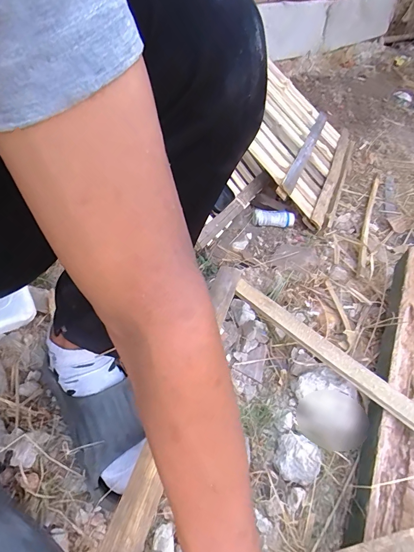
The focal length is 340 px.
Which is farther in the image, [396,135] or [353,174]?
[396,135]

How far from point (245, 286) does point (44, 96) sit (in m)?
0.44

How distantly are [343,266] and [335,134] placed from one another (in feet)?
1.85

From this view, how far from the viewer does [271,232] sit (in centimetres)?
74.5

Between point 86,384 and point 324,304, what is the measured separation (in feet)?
1.35

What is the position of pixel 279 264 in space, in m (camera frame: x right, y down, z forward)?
(0.138, -0.023, 0.646)

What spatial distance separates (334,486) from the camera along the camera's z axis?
1.323ft

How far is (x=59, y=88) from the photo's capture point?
5.03 inches

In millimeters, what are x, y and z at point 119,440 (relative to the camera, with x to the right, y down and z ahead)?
(-101, 189, 390)

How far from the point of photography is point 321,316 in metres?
0.58

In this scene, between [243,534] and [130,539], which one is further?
[130,539]

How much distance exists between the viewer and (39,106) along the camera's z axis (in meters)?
0.13

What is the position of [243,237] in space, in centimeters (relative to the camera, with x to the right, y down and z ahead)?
(7.7, -8.2, 71.4)

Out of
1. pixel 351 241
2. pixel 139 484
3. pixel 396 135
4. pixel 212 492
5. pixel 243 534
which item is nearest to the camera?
pixel 212 492

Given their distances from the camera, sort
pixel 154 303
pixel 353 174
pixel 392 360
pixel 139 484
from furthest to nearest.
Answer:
1. pixel 353 174
2. pixel 392 360
3. pixel 139 484
4. pixel 154 303

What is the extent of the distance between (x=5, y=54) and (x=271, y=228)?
0.67m

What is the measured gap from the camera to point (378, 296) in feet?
2.05

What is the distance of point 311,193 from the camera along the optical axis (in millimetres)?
786

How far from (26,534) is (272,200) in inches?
27.94

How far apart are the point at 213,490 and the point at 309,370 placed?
32.0 cm

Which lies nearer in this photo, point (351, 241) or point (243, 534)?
point (243, 534)

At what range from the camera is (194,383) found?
0.18 meters

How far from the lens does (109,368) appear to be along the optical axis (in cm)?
43.4
